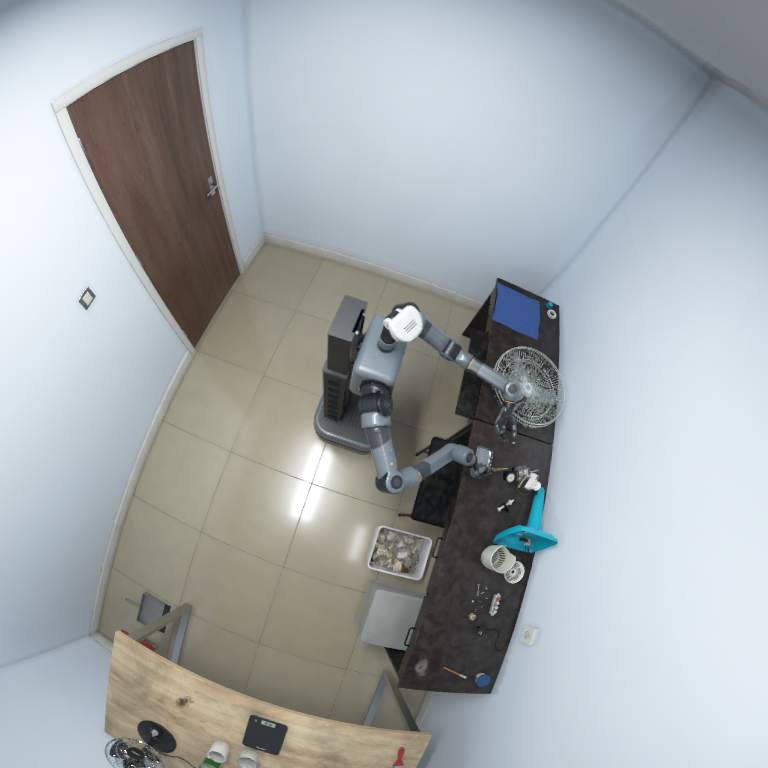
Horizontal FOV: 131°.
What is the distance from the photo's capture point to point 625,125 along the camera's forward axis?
107.2 cm

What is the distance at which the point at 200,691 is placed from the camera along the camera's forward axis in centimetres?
84.5

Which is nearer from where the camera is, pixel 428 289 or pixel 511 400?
pixel 511 400

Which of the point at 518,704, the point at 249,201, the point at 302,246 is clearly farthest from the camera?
the point at 302,246

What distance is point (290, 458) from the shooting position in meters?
2.161

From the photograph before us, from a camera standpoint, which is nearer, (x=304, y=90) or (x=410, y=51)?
(x=410, y=51)

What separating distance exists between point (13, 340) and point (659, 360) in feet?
8.491

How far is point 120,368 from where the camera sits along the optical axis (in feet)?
4.936

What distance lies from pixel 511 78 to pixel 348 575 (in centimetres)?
304.7

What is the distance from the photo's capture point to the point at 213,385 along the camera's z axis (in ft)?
7.384

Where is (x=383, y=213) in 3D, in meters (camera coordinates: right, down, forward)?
(-0.004, -1.252, 2.251)

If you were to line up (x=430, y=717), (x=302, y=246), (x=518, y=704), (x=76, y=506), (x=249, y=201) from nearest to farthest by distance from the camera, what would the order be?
(x=518, y=704), (x=76, y=506), (x=430, y=717), (x=249, y=201), (x=302, y=246)

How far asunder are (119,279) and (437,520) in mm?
2124

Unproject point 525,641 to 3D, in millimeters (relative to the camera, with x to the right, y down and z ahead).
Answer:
(647, 1177, 1123)

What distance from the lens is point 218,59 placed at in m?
1.057

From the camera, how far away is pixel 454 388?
8.373 feet

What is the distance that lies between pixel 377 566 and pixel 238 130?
3013 millimetres

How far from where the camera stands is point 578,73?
0.945 metres

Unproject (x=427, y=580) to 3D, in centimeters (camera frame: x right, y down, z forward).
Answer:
(29.3, 132.5, 198.8)

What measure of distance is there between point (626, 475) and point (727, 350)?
62.5cm

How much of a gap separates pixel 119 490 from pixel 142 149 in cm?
205.2

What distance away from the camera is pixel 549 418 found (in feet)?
5.696

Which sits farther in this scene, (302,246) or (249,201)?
(302,246)
